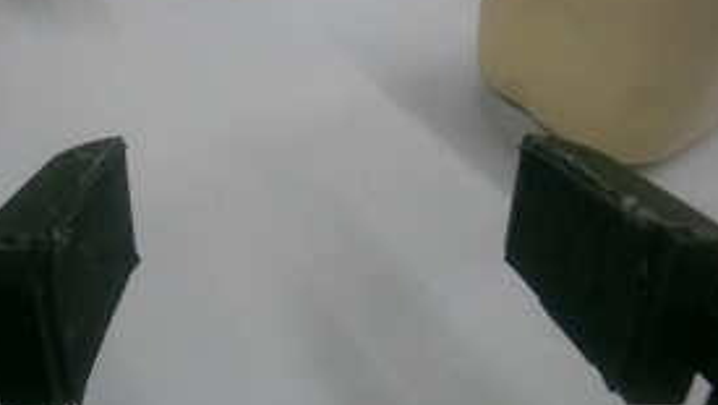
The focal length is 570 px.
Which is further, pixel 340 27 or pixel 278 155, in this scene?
pixel 340 27

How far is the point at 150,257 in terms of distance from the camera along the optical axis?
0.650ft

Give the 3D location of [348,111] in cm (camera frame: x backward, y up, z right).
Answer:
(-23.8, 3.8, -0.5)

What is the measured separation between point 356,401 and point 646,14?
13.2 centimetres

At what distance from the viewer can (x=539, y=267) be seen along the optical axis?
10.0cm

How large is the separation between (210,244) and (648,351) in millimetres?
150

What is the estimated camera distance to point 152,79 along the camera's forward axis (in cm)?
25.9

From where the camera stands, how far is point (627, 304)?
82 mm

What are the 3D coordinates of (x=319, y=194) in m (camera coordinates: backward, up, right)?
(-0.211, 0.003, -0.015)

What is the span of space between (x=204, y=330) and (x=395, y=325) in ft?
0.20

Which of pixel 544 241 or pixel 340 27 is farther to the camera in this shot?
pixel 340 27

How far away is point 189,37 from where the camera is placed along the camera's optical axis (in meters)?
0.28

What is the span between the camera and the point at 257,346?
0.18m

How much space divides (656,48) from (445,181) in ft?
0.25

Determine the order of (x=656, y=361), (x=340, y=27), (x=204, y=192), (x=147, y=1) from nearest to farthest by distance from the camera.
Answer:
(x=656, y=361) → (x=204, y=192) → (x=340, y=27) → (x=147, y=1)

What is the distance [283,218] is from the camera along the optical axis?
206 millimetres

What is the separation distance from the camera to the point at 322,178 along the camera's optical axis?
0.708ft

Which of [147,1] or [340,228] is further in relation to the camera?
[147,1]

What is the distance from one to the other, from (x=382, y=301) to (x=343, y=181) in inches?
2.05

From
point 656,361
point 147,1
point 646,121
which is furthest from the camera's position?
point 147,1

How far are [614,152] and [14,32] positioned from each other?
301mm

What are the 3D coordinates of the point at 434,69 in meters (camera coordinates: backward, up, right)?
(-0.250, 0.057, 0.032)

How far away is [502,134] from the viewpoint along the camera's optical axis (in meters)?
0.22
